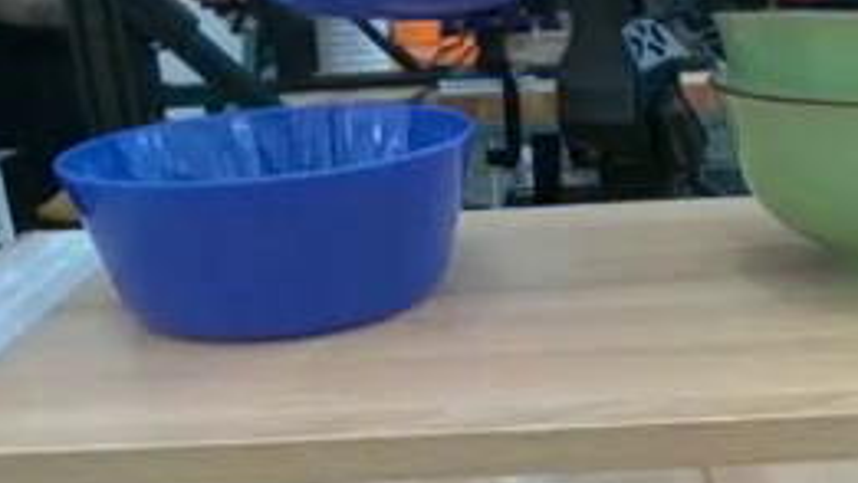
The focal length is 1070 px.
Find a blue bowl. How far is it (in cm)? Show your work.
Pixel: (271, 215)
Edge pixels: (92, 238), (459, 208)
Size in pixels = √((459 − 92)² + (238 − 208)²) = 368 px
Physical size ≈ 9.7 cm
Distance from the camera = focal length × physical size / size in pixels = 1070 × 9.7 / 368 = 28.2 cm
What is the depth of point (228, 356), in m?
0.275
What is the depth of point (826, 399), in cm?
23.2
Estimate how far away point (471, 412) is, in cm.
23.6
